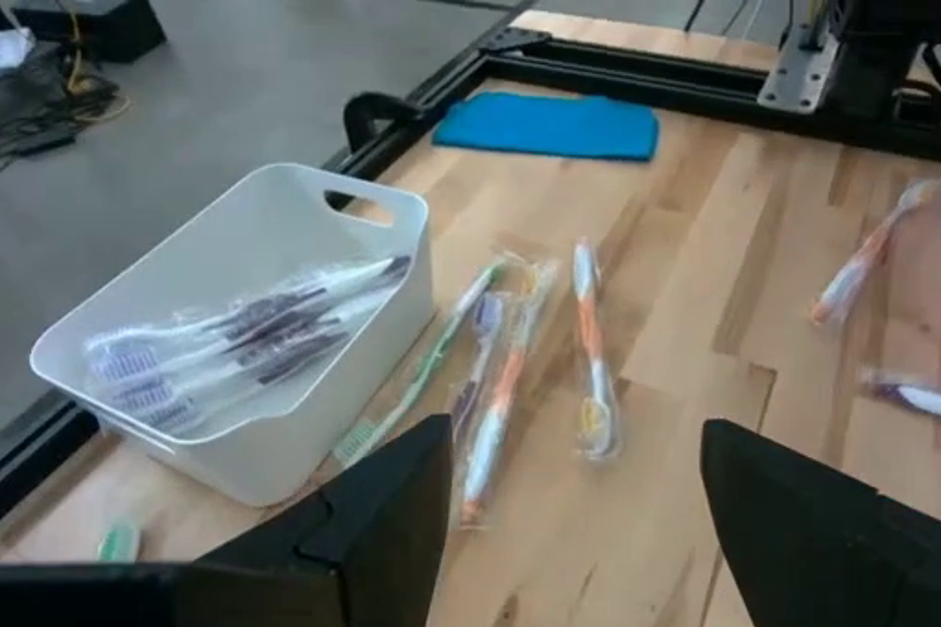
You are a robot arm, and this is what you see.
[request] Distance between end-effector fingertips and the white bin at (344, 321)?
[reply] ~11.0 inches.
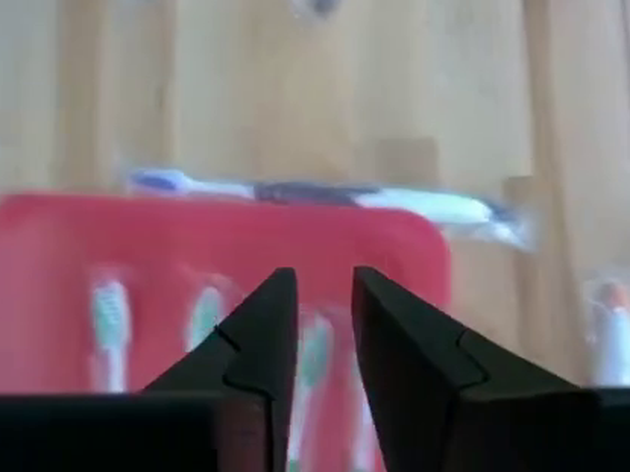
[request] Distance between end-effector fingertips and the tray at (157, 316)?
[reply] ~6.3 inches.
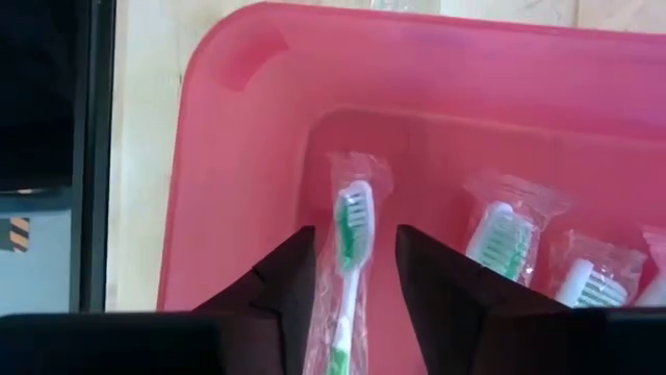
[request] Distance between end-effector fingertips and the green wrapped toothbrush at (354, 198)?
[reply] ~0.6 inches.
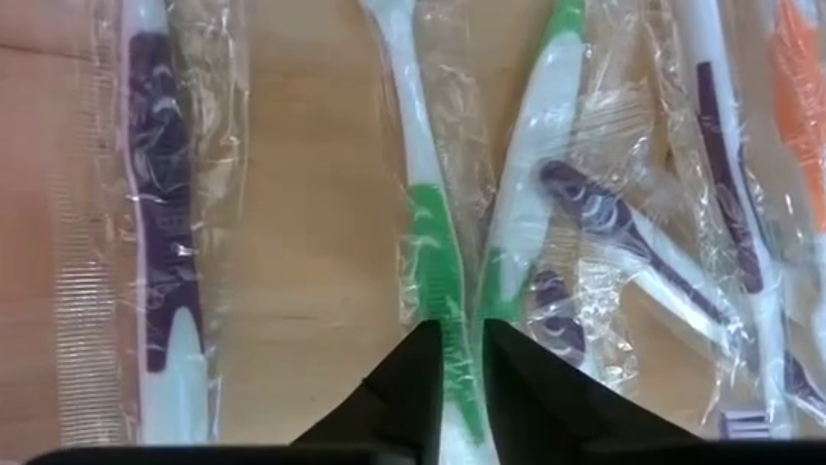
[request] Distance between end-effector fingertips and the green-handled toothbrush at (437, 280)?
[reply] ~0.7 inches.
